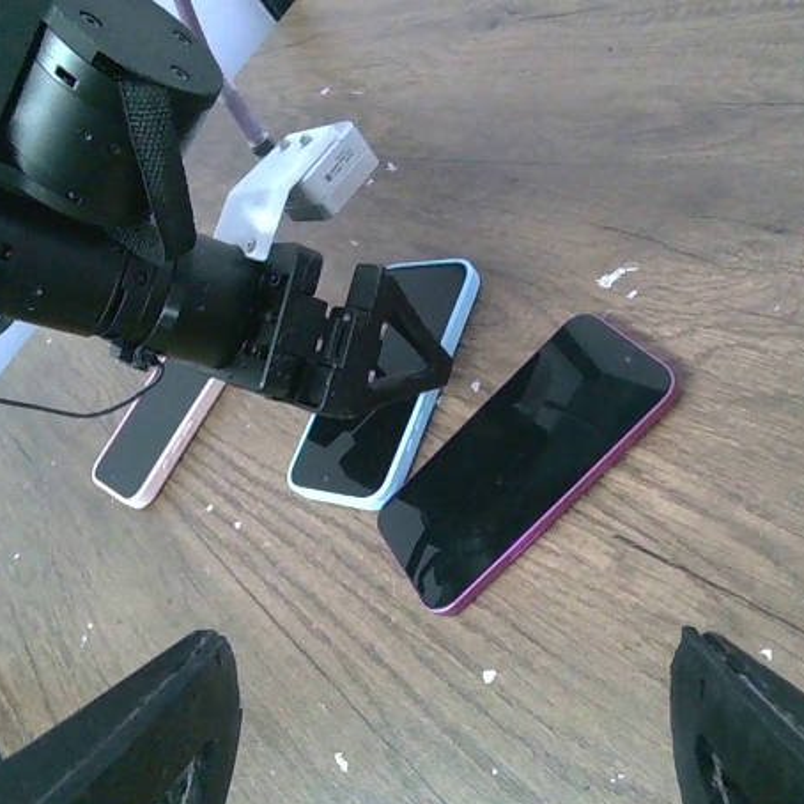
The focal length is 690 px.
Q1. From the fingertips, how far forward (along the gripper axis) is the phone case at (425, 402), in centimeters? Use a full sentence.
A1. The forward offset of the phone case at (425, 402) from the gripper's fingertips along the tool axis is 25.8 centimeters.

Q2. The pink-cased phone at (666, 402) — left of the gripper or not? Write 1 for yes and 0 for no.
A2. 0

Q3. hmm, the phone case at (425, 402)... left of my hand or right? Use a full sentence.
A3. Measured against the claw, the phone case at (425, 402) lies left.

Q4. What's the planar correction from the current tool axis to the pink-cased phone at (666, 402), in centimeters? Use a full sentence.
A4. The sideways and vertical offset from the gripper's axis to the pink-cased phone at (666, 402) is 8.8 centimeters to the right and 4.2 centimeters down.

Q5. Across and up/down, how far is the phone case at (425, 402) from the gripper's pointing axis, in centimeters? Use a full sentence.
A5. The sideways and vertical offset from the gripper's axis to the phone case at (425, 402) is 1.5 centimeters to the left and 7.0 centimeters down.

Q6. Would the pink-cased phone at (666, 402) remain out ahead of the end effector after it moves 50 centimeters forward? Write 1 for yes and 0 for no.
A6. 0

